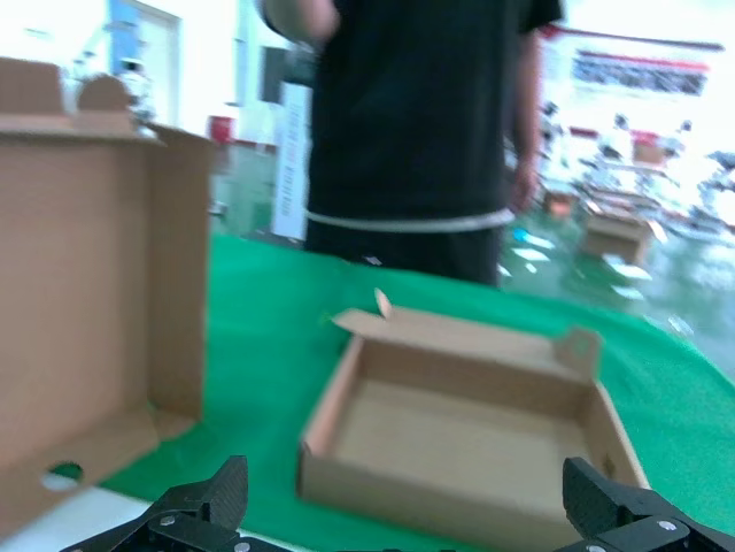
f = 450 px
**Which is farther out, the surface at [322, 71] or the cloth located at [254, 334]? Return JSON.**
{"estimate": "surface at [322, 71]"}

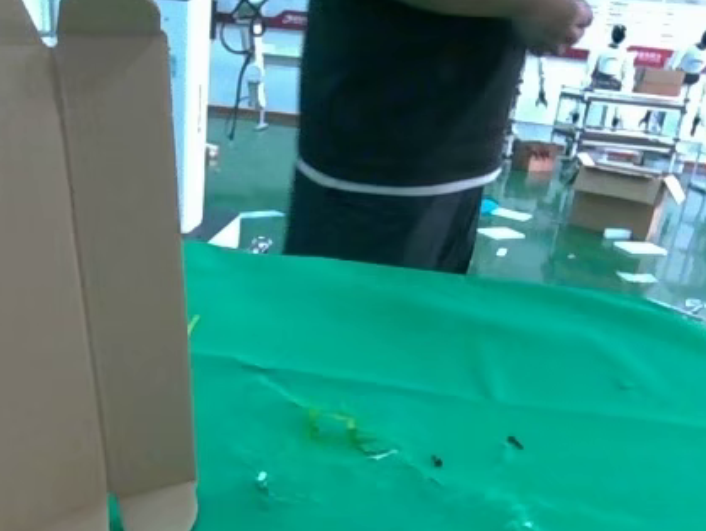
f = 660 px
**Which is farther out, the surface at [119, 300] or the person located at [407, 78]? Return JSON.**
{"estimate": "person located at [407, 78]"}

